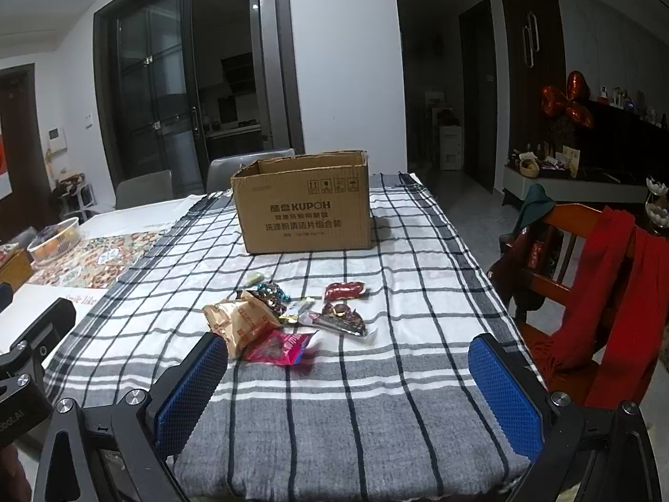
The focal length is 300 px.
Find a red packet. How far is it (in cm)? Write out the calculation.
Pixel: (344, 289)
Endpoints: (324, 293), (365, 287)
Span in pixels = √((365 − 324)² + (293 − 287)²) = 41 px
Real span ≈ 5.7 cm
Distance = focal length × real span / span in pixels = 300 × 5.7 / 41 = 41.7 cm
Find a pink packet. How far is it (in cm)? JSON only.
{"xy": [279, 347], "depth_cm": 30.9}
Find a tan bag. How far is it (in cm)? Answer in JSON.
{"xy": [239, 319], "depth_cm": 31.1}
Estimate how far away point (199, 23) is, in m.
2.655
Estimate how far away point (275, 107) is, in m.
1.660
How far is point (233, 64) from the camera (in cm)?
310.8
